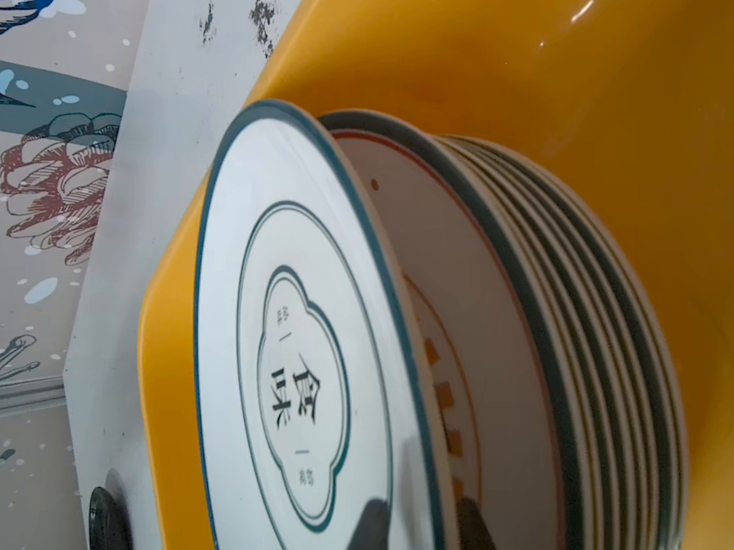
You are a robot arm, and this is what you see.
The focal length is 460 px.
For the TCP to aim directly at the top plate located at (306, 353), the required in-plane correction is 0.033 m to the left and 0.001 m up.
